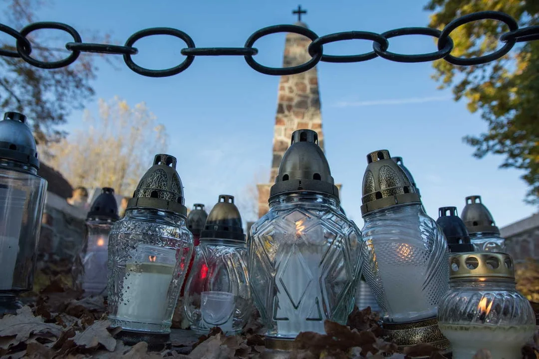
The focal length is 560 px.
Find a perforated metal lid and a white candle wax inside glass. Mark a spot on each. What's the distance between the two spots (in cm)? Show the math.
Perforated metal lid: pixel (304, 167), depth ≈ 73.7 cm
White candle wax inside glass: pixel (300, 285), depth ≈ 71.2 cm
Offset across the image ≈ 15.2 cm
Depth offset = 73.7 - 71.2 = 2.5 cm
Straight-line distance = sqrt(offset across the image^2 + depth offset^2) = sqrt(15.2^2 + 2.5^2) = 15.4 cm
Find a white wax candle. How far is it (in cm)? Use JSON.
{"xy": [145, 292], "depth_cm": 78.1}
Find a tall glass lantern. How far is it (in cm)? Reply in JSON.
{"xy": [303, 248], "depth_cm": 72.0}
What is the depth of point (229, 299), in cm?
90.7
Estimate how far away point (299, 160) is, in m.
0.74
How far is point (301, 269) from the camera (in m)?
0.72
